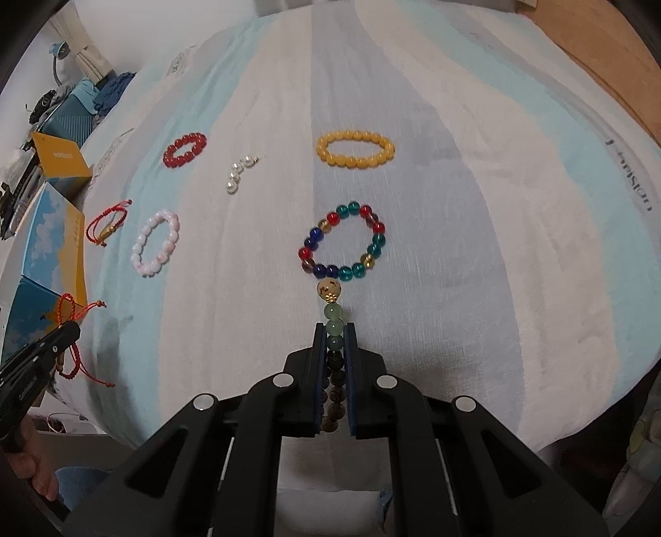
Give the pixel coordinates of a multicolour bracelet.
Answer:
(342, 243)

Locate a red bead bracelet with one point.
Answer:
(185, 149)

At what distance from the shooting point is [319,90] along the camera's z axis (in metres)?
0.293

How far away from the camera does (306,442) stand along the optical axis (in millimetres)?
140

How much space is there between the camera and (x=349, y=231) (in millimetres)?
195

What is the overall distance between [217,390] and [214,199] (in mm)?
177

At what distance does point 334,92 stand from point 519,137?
9.77 inches

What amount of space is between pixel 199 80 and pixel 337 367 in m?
0.709

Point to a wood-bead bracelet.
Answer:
(334,317)

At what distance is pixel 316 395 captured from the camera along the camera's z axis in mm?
70

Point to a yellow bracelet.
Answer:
(355, 148)

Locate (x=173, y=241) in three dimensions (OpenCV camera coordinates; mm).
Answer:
(-162, -27, 212)

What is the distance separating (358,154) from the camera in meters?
0.225

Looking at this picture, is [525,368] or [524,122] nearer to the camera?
[525,368]

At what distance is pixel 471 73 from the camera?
0.298 m

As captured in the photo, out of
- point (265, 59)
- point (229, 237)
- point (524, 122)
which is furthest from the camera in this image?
point (265, 59)

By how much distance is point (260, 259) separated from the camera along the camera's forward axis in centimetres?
19.4

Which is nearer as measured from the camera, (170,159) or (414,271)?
(414,271)

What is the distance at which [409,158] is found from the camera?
0.218 m

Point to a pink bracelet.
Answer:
(155, 243)

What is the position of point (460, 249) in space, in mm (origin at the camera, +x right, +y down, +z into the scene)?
(94, -15, 178)

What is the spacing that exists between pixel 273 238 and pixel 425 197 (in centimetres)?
13.0
